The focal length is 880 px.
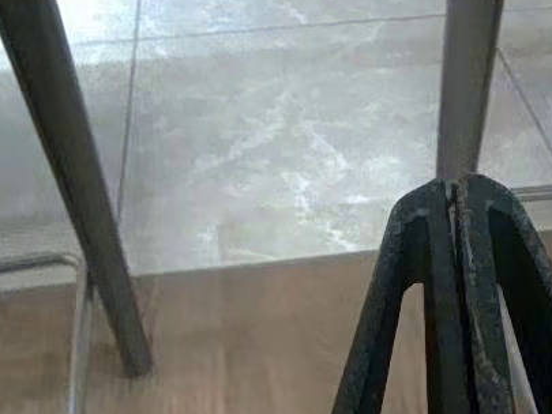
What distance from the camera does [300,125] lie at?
1288 millimetres

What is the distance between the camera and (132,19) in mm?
1575

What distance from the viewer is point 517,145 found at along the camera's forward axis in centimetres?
121.0

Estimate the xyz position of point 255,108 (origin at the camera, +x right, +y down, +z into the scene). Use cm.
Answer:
(-2.3, -14.4, 132.8)

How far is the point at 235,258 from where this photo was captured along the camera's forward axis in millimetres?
1082

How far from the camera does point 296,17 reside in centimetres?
153.9

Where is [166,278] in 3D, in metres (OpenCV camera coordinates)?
(-0.123, 0.088, 1.062)

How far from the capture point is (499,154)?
1.202 meters

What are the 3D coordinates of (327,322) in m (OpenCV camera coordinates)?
(0.063, 0.132, 0.986)

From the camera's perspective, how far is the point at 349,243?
1082 millimetres

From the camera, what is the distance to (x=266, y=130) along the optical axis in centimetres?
128.2

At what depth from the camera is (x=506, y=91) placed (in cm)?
132.0

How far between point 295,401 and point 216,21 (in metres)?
0.835
